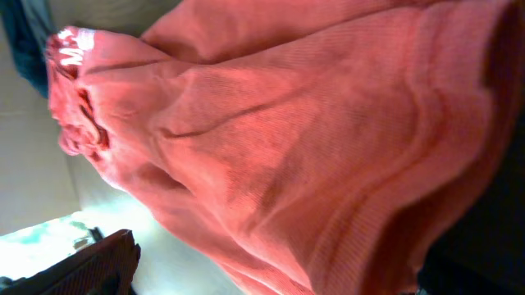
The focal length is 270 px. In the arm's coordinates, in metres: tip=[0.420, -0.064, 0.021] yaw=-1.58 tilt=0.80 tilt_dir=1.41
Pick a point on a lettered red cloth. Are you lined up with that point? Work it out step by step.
Lettered red cloth: at (298, 122)
Spot straight below the gripper: (259, 244)
Offset right in the picture ≈ 0.001 m
Offset up in the picture ≈ 0.041 m
Picture right, in the arm's axes = (cos(yaw), sin(yaw)) = (cos(-1.58), sin(-1.58)) = (-0.009, -1.000)
Picture up, in the arm's axes = (-sin(yaw), cos(yaw)) = (1.000, -0.009)
Move = offset right × picture right + offset up × picture up = 0.001 × (-0.009, -1.000) + 0.041 × (1.000, -0.009) = (0.041, -0.001) m
New position = tip + move = (0.420, -0.064) + (0.041, -0.001) = (0.461, -0.065) m
Distance to move = √(0.041² + (-0.001)²) = 0.041 m
Lined up (within 0.02 m)? 0.041 ≥ 0.02, so no
